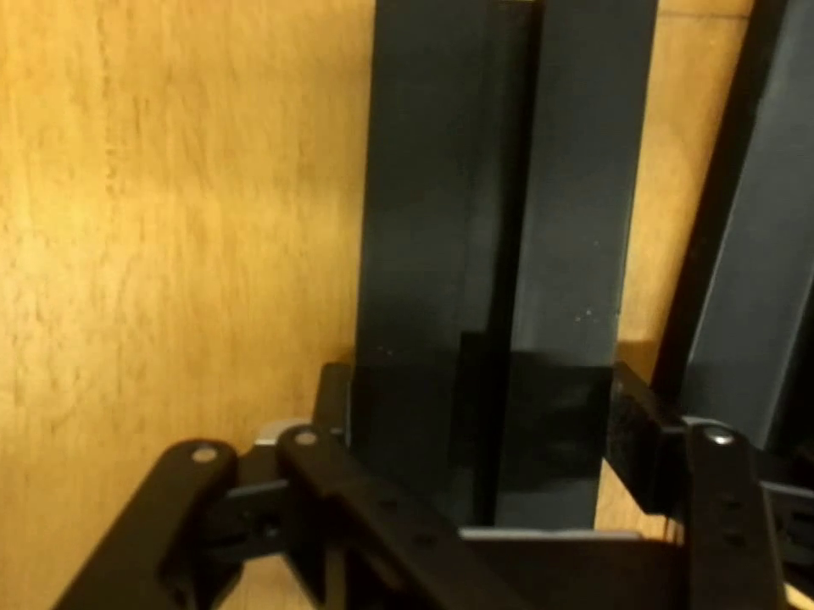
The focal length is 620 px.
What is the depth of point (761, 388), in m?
0.163
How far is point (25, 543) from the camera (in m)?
0.171
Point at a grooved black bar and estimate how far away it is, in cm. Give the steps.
Position in the image: (595, 30)
Endpoints: (519, 256), (622, 267)
Apparent span = sqrt((622 - 519)^2 + (267 - 256)^2) = 104 px
Real span: about 2.6 cm
Depth = focal length * real span / apparent span = 620 * 2.6 / 104 = 15.5 cm
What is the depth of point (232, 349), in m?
0.166
